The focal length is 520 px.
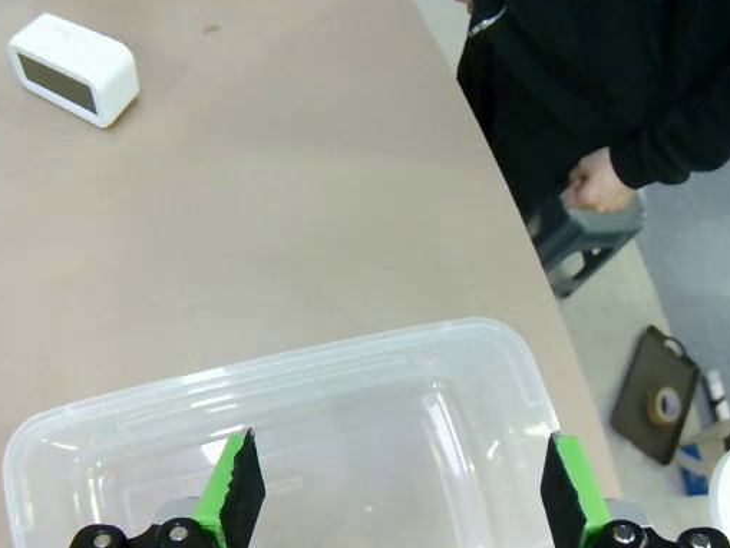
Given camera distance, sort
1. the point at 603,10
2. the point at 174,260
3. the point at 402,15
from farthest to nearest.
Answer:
the point at 402,15
the point at 603,10
the point at 174,260

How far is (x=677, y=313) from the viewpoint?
5.317 ft

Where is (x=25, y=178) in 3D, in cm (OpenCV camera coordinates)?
(-30.6, -8.8, 39.4)

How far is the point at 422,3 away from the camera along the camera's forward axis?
6.127 ft

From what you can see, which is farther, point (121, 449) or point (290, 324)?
point (290, 324)

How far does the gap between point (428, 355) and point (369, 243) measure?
5.42 inches

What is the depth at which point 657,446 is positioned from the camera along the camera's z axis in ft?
4.494

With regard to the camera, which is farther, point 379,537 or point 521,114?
point 521,114

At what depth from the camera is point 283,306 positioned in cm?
40.0

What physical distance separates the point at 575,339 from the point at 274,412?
1.295 m

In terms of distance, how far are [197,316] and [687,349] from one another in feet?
5.765

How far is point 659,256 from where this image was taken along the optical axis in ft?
5.546

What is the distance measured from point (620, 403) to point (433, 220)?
49.47 inches

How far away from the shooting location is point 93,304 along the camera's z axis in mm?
369

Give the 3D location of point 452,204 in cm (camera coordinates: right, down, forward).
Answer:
(7.9, -6.4, 46.6)

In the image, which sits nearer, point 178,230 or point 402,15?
point 178,230

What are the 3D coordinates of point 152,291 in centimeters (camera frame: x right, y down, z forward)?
(-16.6, 1.3, 38.3)

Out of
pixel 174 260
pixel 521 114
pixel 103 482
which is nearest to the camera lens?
pixel 103 482

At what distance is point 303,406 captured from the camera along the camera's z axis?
0.373m

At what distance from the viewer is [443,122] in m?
0.500

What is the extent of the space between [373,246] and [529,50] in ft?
1.096

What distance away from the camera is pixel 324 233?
43.0cm

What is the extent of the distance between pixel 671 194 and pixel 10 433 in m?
2.171
